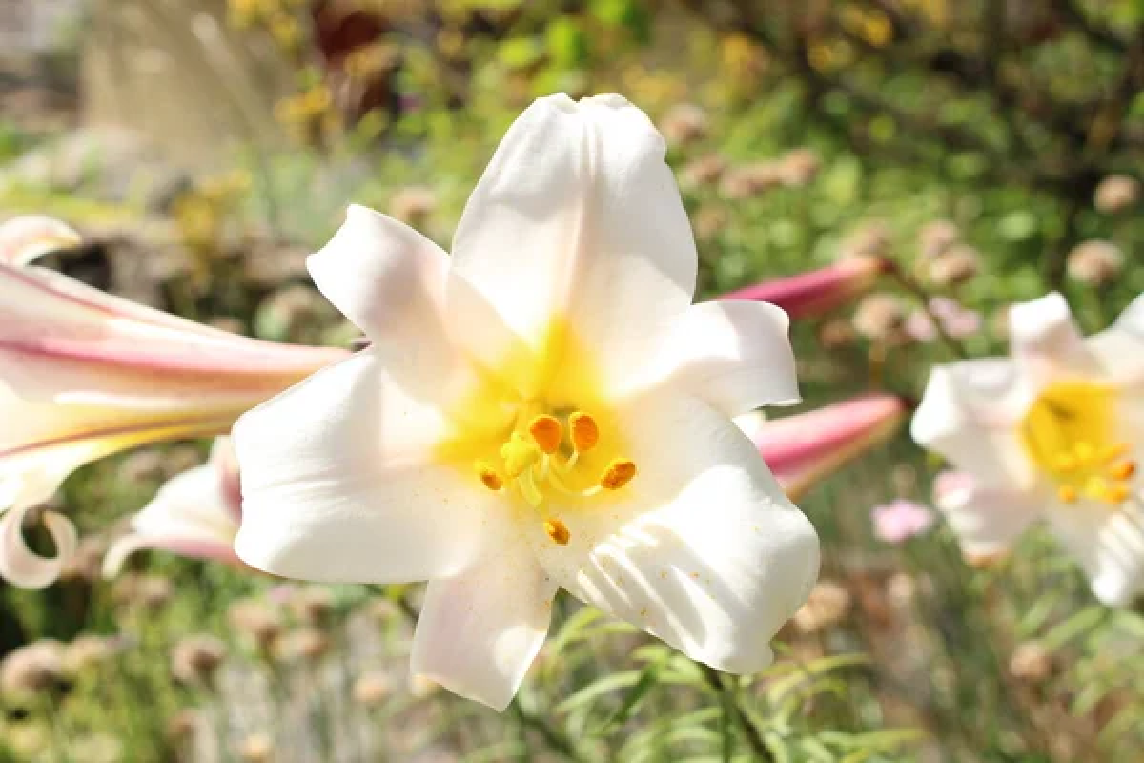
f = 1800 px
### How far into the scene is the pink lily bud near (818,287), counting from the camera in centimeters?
roughly 46.4 cm

